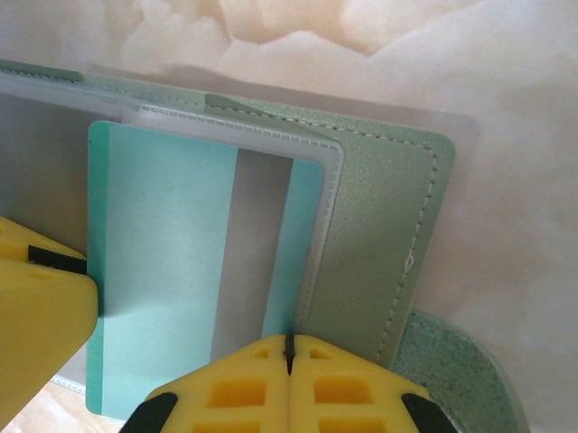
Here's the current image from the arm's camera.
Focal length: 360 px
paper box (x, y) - paper box not found
the spot at pixel x=440, y=125 to the card holder at pixel x=379, y=216 straight line - 2.3 cm
